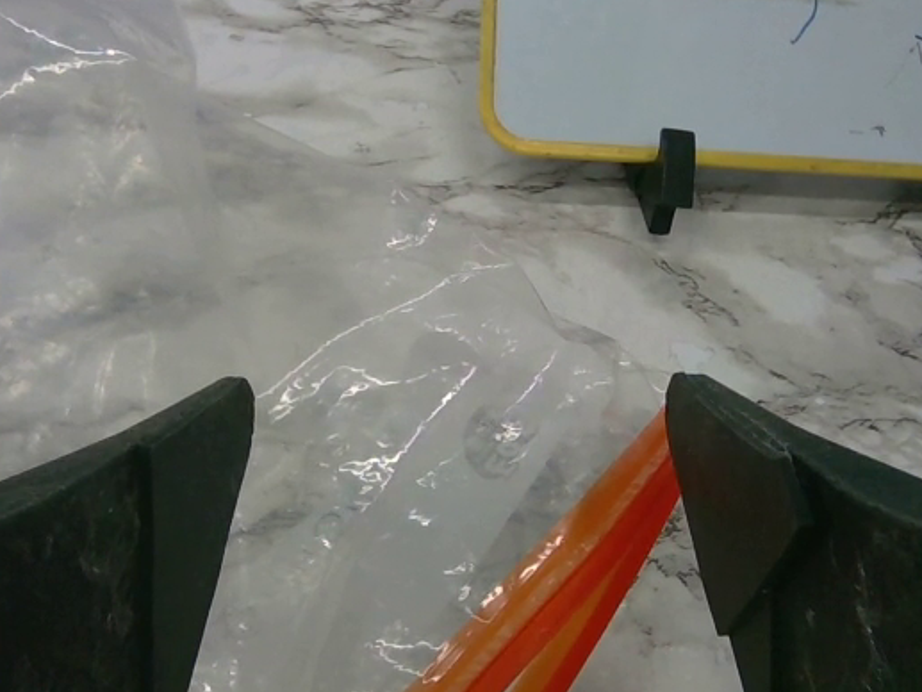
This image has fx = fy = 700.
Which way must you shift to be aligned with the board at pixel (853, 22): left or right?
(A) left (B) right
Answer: B
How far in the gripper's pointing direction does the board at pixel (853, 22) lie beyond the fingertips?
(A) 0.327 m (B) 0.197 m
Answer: B
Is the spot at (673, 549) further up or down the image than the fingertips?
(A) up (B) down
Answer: B
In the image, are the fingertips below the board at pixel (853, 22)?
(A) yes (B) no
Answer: A
